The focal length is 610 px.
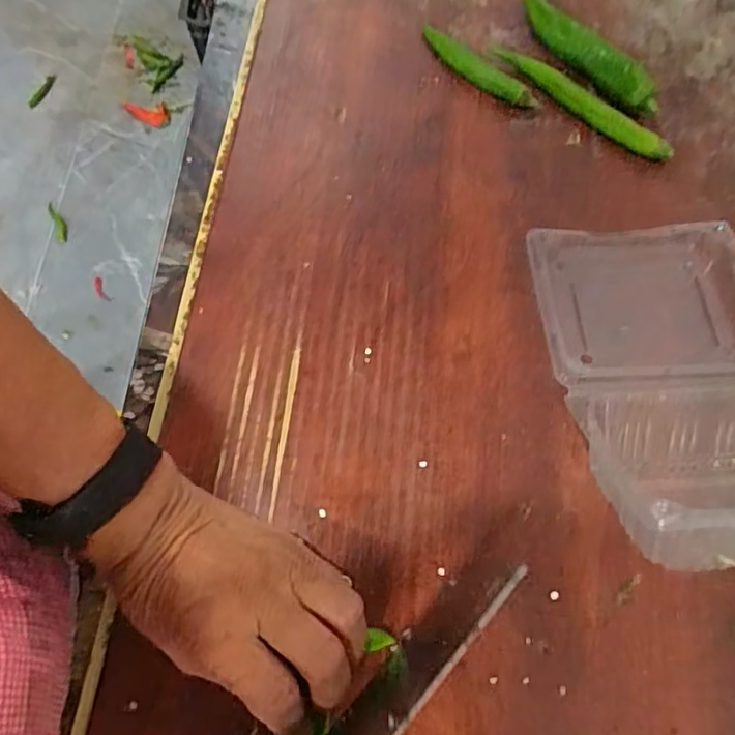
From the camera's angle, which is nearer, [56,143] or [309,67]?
[309,67]

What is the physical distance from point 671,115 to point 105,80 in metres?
1.39

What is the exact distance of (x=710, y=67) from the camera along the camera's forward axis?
1.624 ft

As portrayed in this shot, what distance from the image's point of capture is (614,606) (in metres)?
0.32

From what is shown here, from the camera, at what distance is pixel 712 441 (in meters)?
0.35

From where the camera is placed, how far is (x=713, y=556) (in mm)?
280

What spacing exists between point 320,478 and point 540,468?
0.13m

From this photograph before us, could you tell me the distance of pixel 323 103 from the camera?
1.634ft

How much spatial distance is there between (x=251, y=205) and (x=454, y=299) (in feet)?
0.54

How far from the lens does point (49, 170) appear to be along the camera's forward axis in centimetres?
133.8

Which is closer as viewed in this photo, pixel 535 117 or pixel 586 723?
pixel 586 723

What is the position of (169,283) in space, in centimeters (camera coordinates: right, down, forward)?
(-13.6, -5.8, 41.9)

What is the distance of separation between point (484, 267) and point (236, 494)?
0.732 feet

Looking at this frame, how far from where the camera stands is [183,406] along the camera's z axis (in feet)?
1.23

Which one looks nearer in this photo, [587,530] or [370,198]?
[587,530]

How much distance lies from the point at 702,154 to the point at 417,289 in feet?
0.82

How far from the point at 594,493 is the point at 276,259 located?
0.831 feet

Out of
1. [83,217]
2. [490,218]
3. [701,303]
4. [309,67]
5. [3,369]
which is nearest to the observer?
[3,369]

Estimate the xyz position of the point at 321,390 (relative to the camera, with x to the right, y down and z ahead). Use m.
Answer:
(-0.029, 0.015, 0.379)

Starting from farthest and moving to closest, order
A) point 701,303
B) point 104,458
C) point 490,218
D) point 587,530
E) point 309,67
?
point 309,67 > point 490,218 > point 701,303 > point 587,530 > point 104,458

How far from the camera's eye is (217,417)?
370 millimetres

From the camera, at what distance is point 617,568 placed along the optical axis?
32.7 centimetres

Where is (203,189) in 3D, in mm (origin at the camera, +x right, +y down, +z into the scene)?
(-122, -132, 454)
